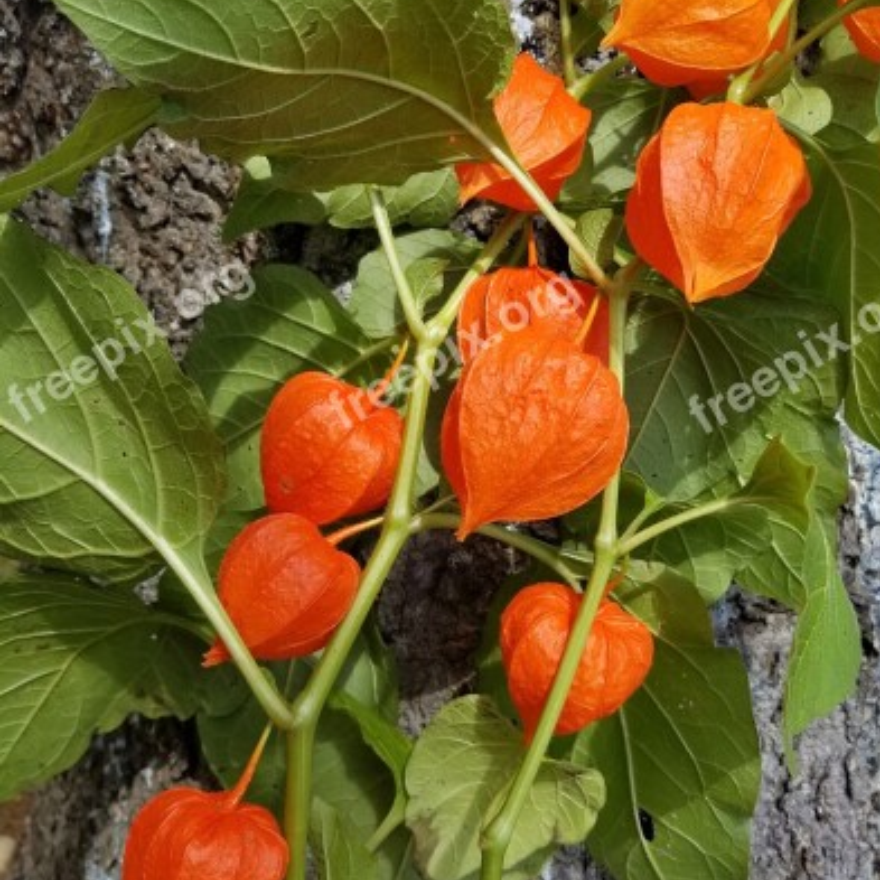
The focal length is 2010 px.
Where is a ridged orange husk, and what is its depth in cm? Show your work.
Location: (531, 431)
Edges: (462, 538), (581, 350)
Apparent span = sqrt((581 - 462)^2 + (538 - 350)^2) = 222 px
Physical span ≈ 4.7 cm
Distance = focal length * physical span / apparent span = 2010 * 4.7 / 222 = 42.6 cm
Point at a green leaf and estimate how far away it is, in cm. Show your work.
Location: (314, 54)
Edges: (59, 5), (502, 81)
Apparent span = sqrt((502 - 59)^2 + (81 - 5)^2) = 449 px
Physical span ≈ 9.7 cm
Distance = focal length * physical span / apparent span = 2010 * 9.7 / 449 = 43.4 cm
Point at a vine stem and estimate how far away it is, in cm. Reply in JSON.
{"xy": [538, 751], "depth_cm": 42.8}
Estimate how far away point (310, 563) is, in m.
0.439
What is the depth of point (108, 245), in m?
0.569
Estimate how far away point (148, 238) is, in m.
0.564
